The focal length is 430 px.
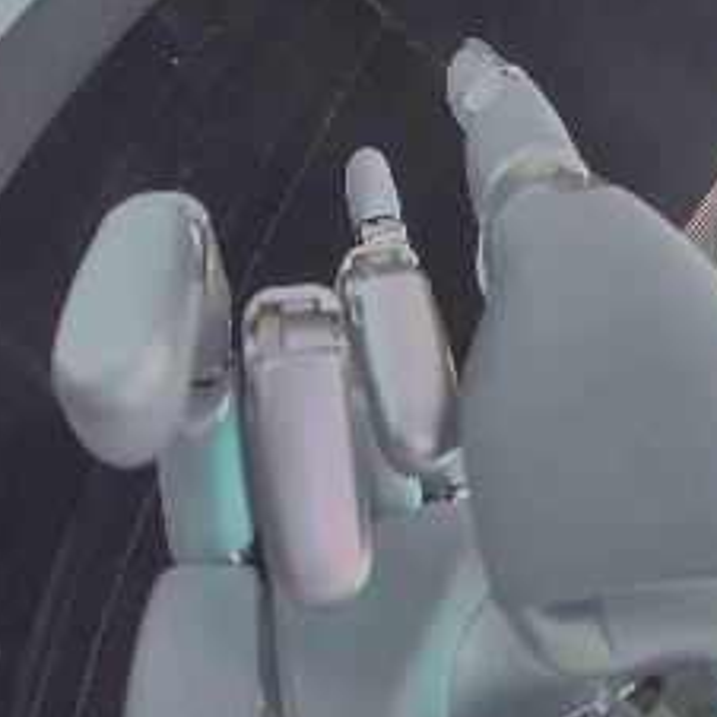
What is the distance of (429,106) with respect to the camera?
831mm

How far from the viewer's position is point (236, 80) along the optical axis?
71.4 centimetres

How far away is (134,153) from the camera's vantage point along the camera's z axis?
0.669m

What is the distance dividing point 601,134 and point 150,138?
3.283 feet

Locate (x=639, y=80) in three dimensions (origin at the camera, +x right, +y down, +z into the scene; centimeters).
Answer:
(65.2, -52.3, 76.6)

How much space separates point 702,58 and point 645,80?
16.5 centimetres

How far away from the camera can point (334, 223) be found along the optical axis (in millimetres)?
790

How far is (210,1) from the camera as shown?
0.672m

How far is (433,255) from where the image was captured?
834 millimetres

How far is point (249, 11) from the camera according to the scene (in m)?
0.702

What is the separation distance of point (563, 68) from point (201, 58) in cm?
78.3

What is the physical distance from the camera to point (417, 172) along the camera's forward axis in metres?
0.827

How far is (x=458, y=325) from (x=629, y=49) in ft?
2.182

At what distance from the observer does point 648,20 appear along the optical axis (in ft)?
2.208

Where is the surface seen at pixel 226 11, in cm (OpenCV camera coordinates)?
(-27.8, -48.8, 68.7)

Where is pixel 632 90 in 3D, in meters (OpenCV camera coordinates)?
(0.643, -0.509, 0.786)
